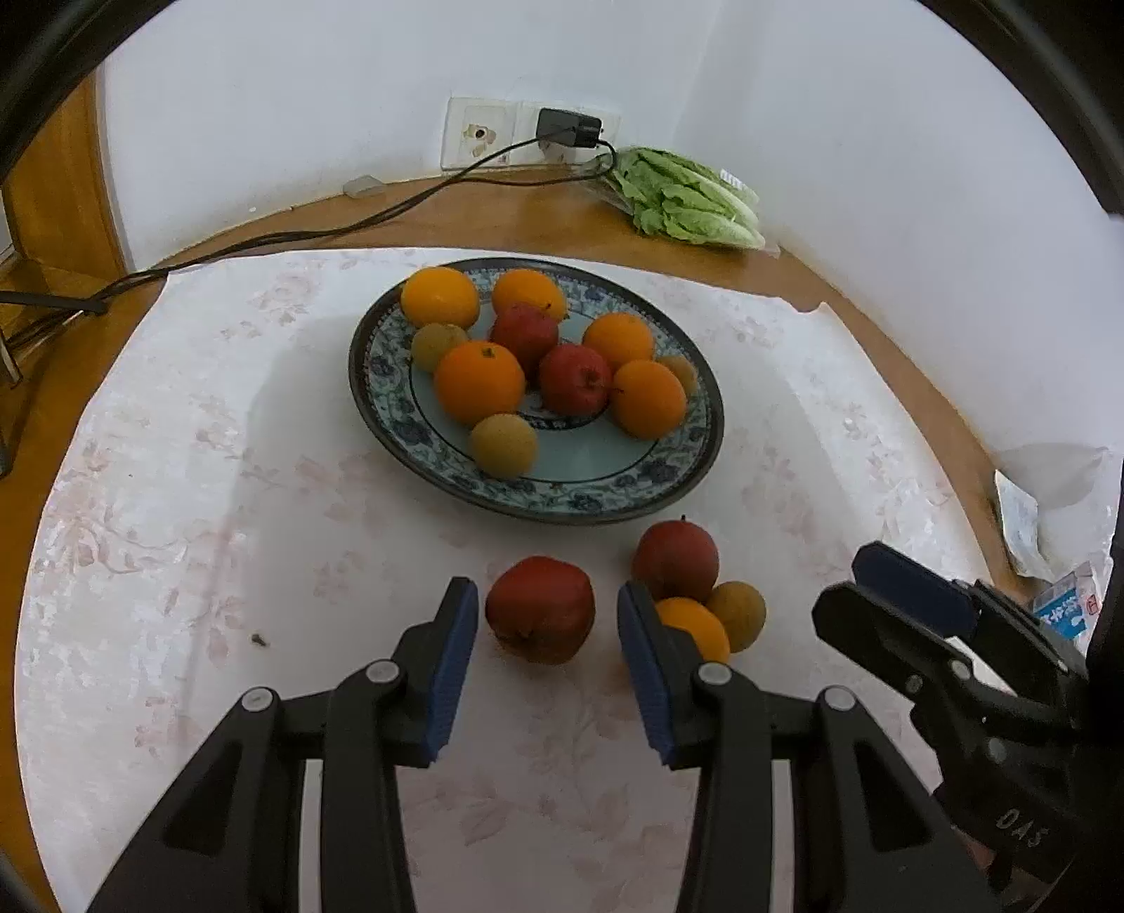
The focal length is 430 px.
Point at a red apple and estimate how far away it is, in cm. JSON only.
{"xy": [540, 609], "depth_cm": 11.5}
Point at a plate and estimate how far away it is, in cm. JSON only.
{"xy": [654, 476], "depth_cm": 17.2}
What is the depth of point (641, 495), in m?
0.163
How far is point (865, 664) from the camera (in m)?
0.085
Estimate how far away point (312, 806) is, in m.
0.087
